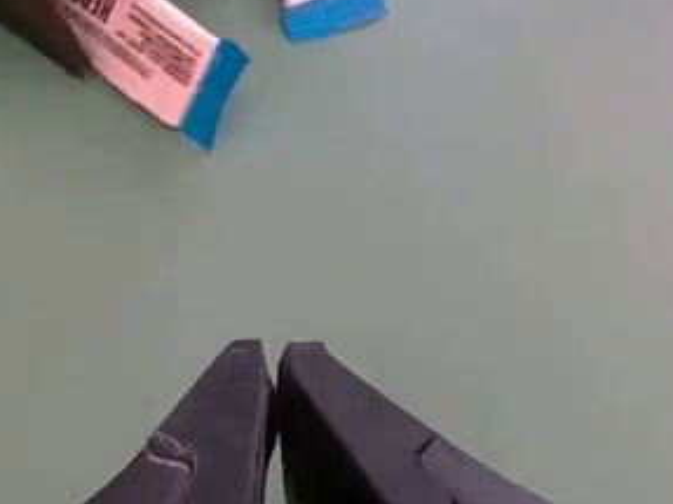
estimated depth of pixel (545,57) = 0.262 metres.
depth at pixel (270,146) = 0.229 metres.
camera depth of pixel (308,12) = 0.246 metres.
